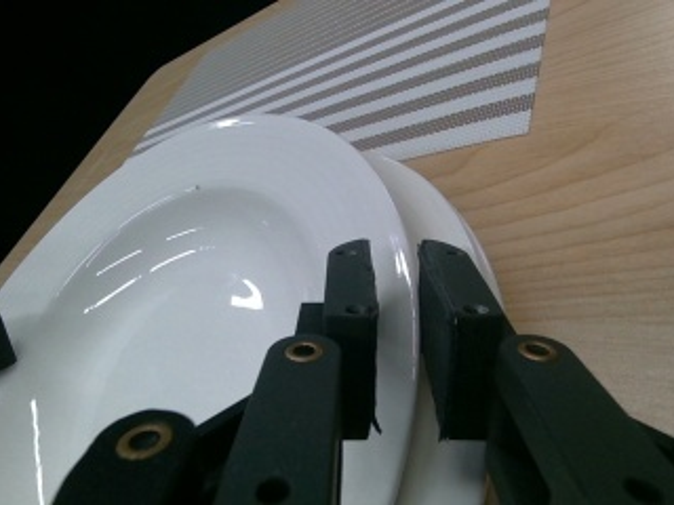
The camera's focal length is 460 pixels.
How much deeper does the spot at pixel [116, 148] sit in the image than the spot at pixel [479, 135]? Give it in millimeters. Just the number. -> 381
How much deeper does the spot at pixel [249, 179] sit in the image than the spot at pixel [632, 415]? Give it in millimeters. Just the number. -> 61
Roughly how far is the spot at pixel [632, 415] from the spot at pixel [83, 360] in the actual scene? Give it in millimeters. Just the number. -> 203
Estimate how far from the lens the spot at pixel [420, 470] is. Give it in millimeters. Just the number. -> 81
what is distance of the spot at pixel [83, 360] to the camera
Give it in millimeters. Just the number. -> 200
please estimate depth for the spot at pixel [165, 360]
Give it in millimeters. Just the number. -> 185
